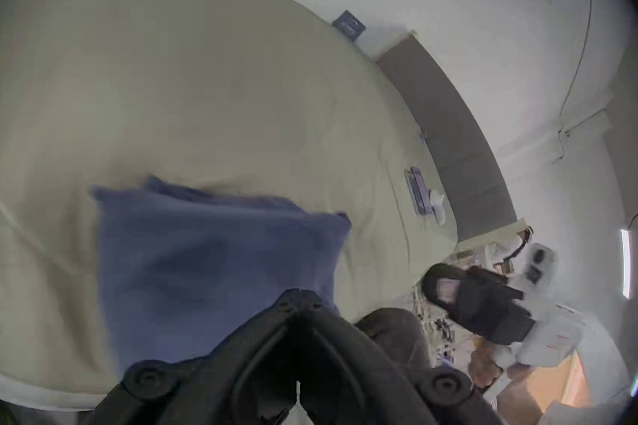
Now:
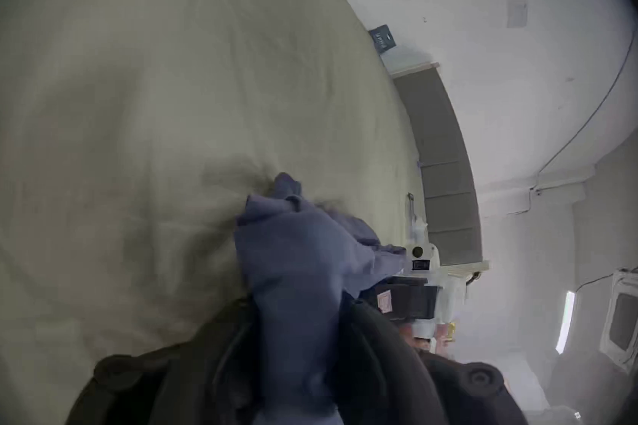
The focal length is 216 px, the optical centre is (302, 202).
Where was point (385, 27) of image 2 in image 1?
[347, 13]
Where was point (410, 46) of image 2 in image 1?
[380, 24]
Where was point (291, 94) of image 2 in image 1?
[178, 112]
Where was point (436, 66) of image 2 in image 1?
[412, 33]
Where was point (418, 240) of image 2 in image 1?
[438, 214]
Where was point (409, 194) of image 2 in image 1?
[412, 169]
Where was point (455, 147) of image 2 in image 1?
[454, 108]
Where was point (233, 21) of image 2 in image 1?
[125, 82]
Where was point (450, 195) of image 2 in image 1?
[463, 159]
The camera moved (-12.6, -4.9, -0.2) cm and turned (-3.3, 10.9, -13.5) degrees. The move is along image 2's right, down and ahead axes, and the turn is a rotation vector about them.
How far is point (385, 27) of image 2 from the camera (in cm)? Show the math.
In image 1: (347, 13)
Lens distortion: too large to triangulate
Depth: about 83.8 cm
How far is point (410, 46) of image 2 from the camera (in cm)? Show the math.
In image 1: (380, 24)
Lens distortion: too large to triangulate
Depth: about 94.4 cm
